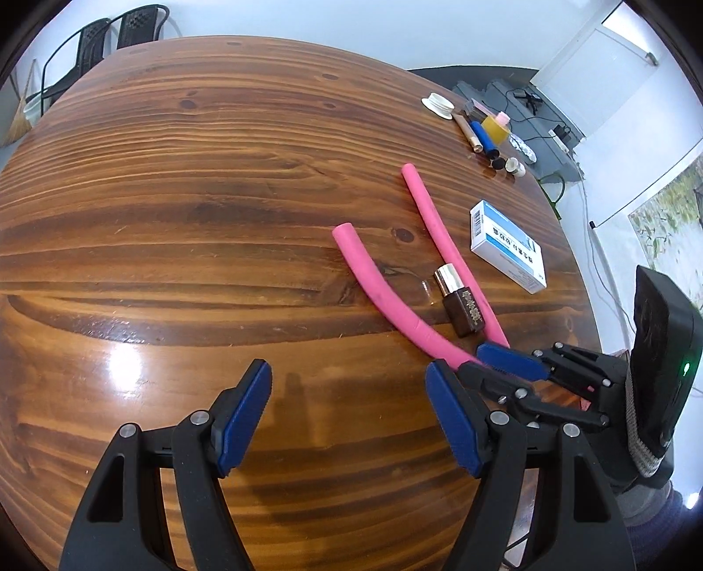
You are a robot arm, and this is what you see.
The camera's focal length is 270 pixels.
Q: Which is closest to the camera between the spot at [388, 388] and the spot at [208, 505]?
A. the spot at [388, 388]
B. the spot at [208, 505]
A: B
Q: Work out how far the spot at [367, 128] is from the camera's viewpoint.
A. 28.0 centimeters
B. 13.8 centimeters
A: A
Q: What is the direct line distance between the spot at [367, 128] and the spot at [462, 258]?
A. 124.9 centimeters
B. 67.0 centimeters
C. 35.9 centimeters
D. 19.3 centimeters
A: D
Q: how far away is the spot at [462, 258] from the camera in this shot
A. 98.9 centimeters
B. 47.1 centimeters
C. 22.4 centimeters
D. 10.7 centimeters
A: C
